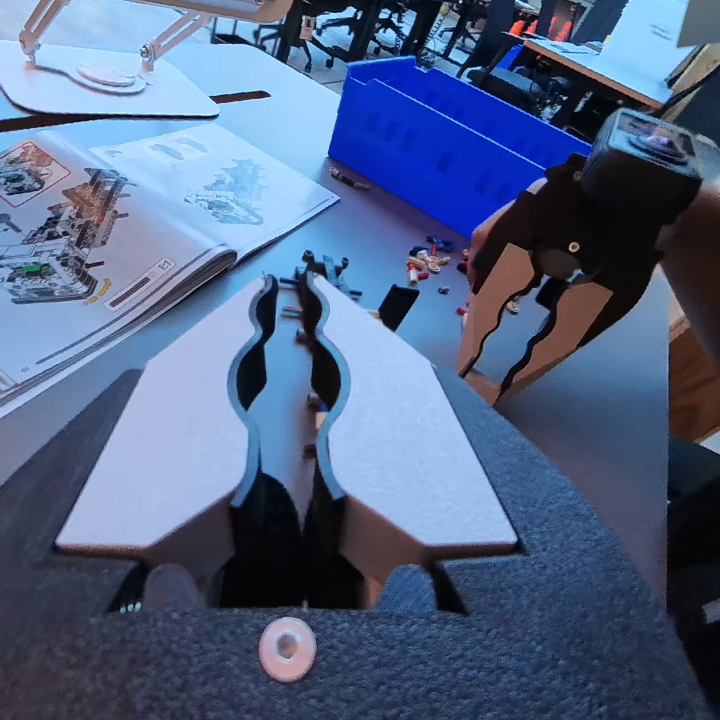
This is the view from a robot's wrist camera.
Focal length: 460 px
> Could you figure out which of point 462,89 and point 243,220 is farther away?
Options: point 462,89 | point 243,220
point 462,89
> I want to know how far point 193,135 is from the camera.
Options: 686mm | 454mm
454mm
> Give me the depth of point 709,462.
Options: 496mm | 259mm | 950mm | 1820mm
496mm
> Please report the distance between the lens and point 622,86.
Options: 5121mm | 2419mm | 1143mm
2419mm
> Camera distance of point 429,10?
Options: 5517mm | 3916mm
3916mm
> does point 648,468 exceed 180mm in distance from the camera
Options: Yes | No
Yes
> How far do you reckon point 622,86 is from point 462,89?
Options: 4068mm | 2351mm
2351mm
